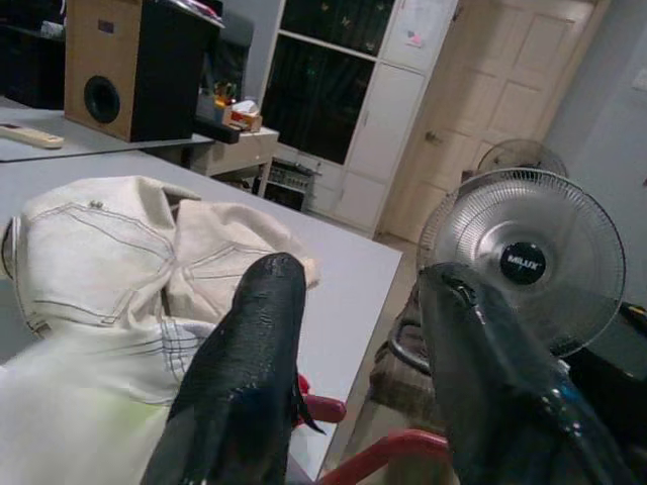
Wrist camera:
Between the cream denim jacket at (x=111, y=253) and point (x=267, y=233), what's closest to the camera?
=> the cream denim jacket at (x=111, y=253)
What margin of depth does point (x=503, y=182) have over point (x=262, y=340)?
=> about 99 cm
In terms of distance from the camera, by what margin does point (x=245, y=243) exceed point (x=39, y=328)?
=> about 16 cm
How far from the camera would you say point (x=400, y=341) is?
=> about 108 cm
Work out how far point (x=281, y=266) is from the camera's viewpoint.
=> about 9 cm
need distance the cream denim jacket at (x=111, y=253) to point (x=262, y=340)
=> about 38 cm
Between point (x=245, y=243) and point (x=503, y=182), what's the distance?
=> about 80 cm
